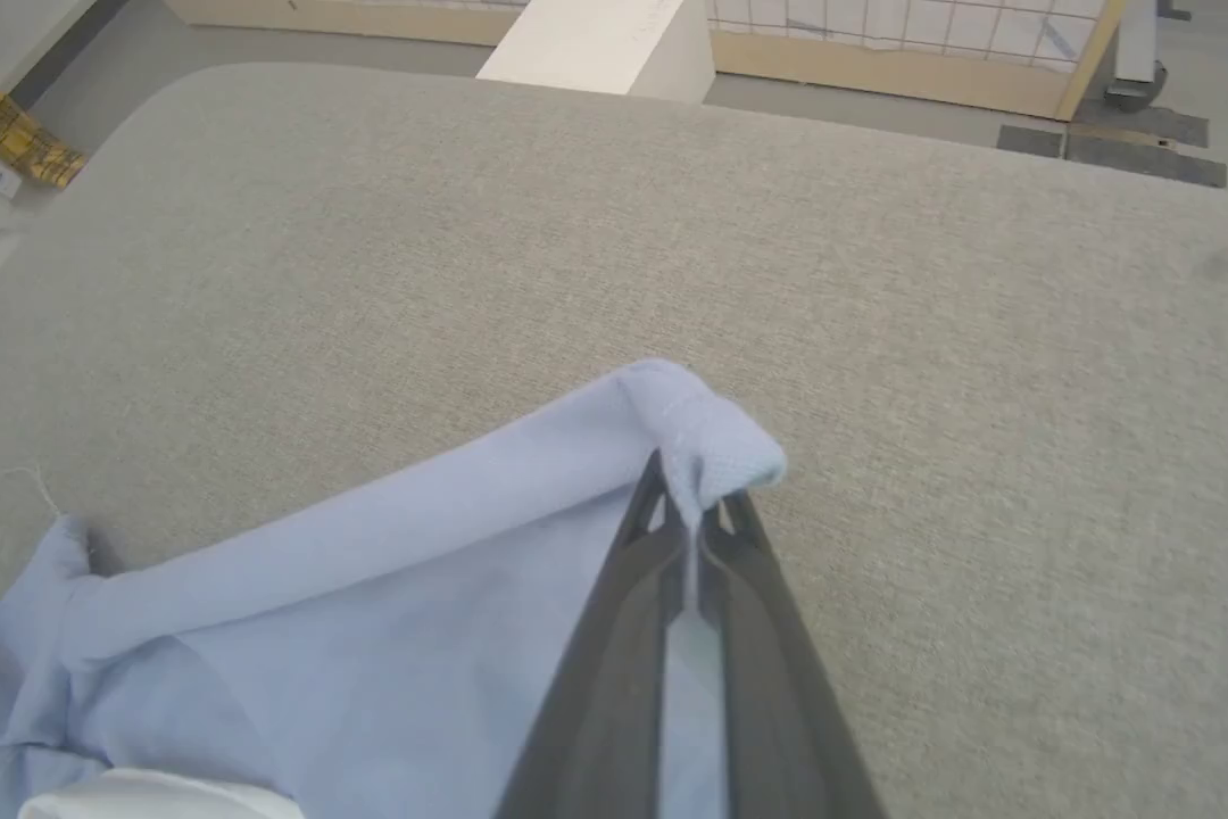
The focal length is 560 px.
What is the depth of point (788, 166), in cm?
26.7
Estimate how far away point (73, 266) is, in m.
0.34
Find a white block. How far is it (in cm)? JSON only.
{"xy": [604, 46], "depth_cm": 67.6}
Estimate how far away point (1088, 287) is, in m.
0.22
